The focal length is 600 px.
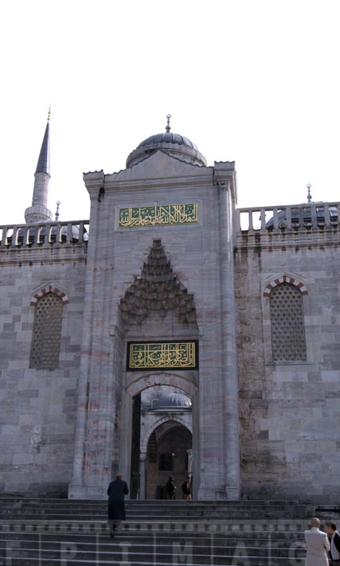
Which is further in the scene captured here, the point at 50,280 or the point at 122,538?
the point at 50,280

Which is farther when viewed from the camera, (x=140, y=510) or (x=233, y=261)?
(x=233, y=261)

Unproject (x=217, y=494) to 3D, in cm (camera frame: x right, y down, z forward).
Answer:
(103, 458, 1311)

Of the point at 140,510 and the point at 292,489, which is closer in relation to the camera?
the point at 140,510

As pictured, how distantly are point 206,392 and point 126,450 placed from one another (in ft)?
8.84

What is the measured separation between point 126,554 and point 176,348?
684 cm

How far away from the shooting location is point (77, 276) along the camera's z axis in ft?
55.6

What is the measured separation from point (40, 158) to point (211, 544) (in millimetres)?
26793

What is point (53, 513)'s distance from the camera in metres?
11.8

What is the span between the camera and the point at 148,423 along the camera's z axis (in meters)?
29.4

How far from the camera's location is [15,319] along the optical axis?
16.8 meters

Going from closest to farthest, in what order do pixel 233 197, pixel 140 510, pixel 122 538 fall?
pixel 122 538 < pixel 140 510 < pixel 233 197

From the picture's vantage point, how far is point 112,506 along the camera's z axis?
10205 millimetres

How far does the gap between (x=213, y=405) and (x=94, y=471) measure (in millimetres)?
3102

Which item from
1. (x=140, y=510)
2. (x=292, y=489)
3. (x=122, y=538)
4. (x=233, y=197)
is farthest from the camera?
(x=233, y=197)

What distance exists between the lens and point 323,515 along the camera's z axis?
11.8 meters

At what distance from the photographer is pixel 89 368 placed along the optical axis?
14.6 meters

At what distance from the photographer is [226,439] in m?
13.5

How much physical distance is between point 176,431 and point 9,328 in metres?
17.2

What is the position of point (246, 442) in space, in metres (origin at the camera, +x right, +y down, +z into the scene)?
(1.84, 3.83, 14.59)

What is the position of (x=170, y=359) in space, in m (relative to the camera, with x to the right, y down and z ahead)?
(0.02, 1.95, 15.42)

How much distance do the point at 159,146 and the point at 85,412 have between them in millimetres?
8592

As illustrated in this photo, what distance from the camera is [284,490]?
14.1 m
